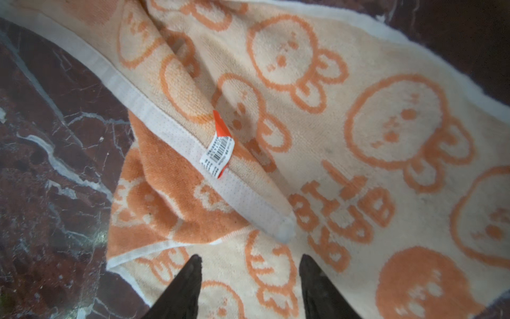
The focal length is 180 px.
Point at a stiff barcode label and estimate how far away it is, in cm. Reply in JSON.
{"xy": [215, 158], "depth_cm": 11.3}
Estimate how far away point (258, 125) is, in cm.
12.7
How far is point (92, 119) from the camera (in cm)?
15.4
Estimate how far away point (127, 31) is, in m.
0.14
